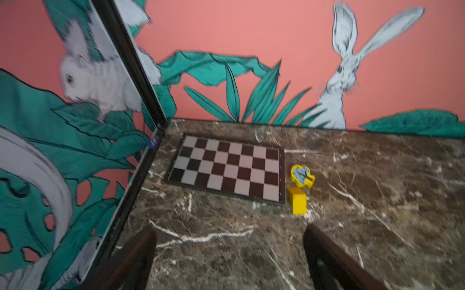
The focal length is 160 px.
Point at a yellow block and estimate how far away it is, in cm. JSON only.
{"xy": [298, 203], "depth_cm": 35.7}
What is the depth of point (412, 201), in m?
0.371
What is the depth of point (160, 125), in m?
0.573
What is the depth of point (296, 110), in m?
0.496
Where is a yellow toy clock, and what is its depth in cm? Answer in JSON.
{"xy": [301, 175], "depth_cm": 40.0}
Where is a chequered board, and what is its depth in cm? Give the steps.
Position in the image: (226, 168)
Opposite edges: (175, 155), (284, 176)
Size in the image = sqrt((284 - 175)**2 + (176 - 155)**2) = 111 px
Actual size ~ 27.7 cm
Depth = focal length * actual size / size in the image = 160 * 27.7 / 111 = 39.9 cm
